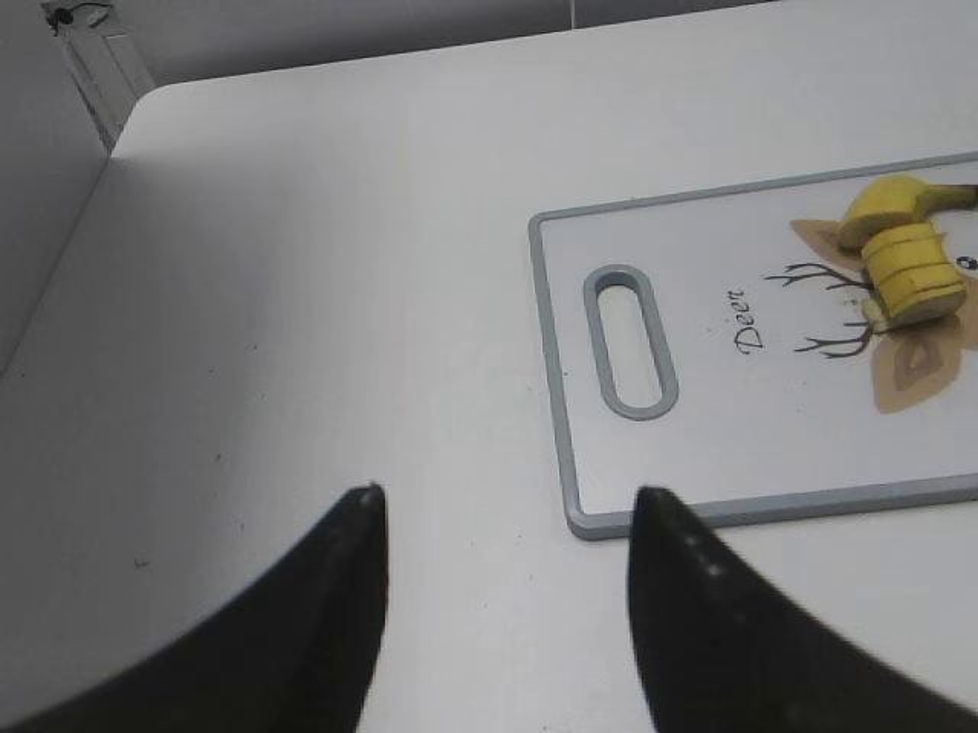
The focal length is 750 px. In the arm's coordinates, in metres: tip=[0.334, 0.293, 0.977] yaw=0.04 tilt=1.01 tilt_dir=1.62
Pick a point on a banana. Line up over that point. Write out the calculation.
Banana: at (897, 199)
Going straight down, the gripper lands: below the picture
Gap right in the picture ≈ 0.216 m
Gap up in the picture ≈ 0.274 m
Picture right, in the arm's axes = (cos(yaw), sin(yaw)) = (cos(0.04), sin(0.04)) = (0.999, 0.040)
Picture up, in the arm's axes = (-sin(yaw), cos(yaw)) = (-0.040, 0.999)
Move = gap right × picture right + gap up × picture up = 0.216 × (0.999, 0.040) + 0.274 × (-0.040, 0.999) = (0.205, 0.282) m
Goal = tip + move = (0.334, 0.293) + (0.205, 0.282) = (0.539, 0.575) m
Length of the move = √(0.205² + 0.282²) = 0.349 m
Lined up to begin with (within 0.02 m)? 0.349 ≥ 0.02, so no
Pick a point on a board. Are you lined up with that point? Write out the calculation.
Board: at (783, 411)
Going straight down, the gripper lands: below the picture
Gap right in the picture ≈ 0.137 m
Gap up in the picture ≈ 0.157 m
Picture right, in the arm's axes = (cos(yaw), sin(yaw)) = (cos(0.04), sin(0.04)) = (0.999, 0.040)
Picture up, in the arm's axes = (-sin(yaw), cos(yaw)) = (-0.040, 0.999)
Move = gap right × picture right + gap up × picture up = 0.137 × (0.999, 0.040) + 0.157 × (-0.040, 0.999) = (0.131, 0.162) m
Goal = tip + move = (0.334, 0.293) + (0.131, 0.162) = (0.465, 0.455) m
Length of the move = √(0.131² + 0.162²) = 0.208 m
Lined up (within 0.02 m)? 0.208 ≥ 0.02, so no
